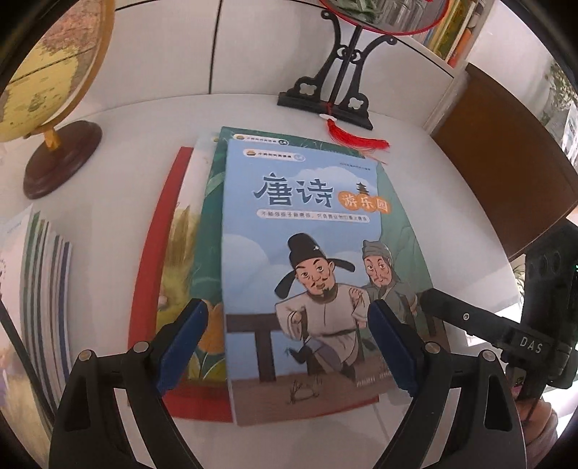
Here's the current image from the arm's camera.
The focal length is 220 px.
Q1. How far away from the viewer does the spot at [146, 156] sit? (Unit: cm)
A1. 18.5cm

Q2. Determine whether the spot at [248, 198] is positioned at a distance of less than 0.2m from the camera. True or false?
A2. true

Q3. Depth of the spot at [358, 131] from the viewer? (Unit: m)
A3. 0.298m

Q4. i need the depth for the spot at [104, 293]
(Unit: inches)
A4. 4.5in

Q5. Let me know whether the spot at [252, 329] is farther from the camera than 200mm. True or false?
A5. false

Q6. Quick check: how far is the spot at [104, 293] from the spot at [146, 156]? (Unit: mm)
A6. 144mm

